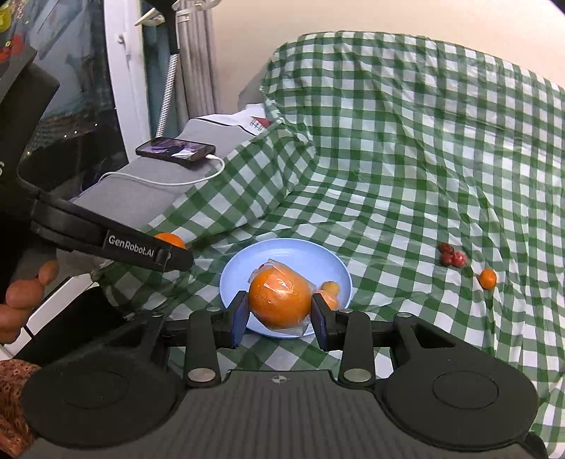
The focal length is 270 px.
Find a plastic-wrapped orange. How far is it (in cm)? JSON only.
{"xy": [279, 293], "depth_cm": 13.1}
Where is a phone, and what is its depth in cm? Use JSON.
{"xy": [181, 152], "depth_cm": 44.6}
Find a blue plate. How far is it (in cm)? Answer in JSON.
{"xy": [310, 260], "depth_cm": 44.8}
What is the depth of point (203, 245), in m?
0.442
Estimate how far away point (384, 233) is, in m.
0.514
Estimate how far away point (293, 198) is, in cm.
62.0
